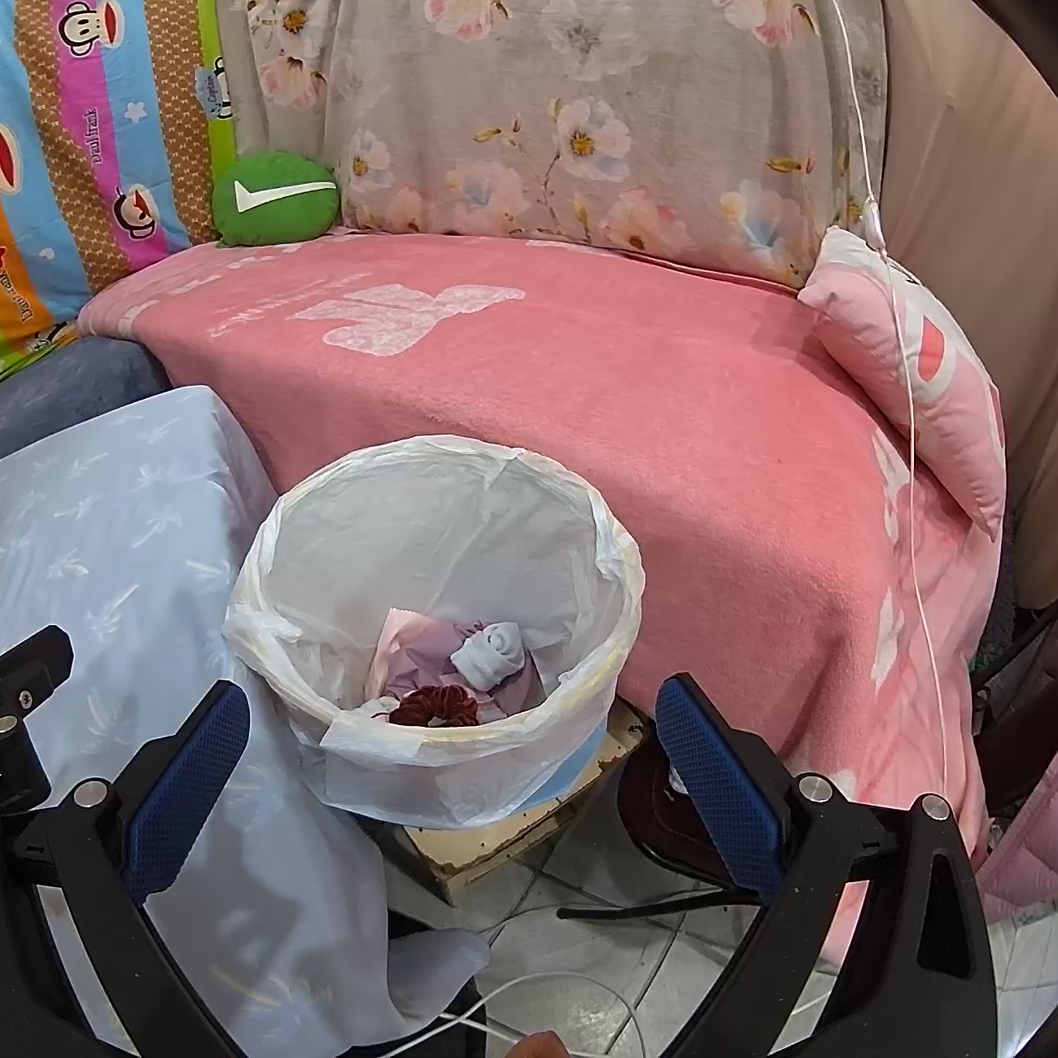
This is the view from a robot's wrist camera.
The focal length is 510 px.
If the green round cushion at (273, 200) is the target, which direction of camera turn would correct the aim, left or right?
left
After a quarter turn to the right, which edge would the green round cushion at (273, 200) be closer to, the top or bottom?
top
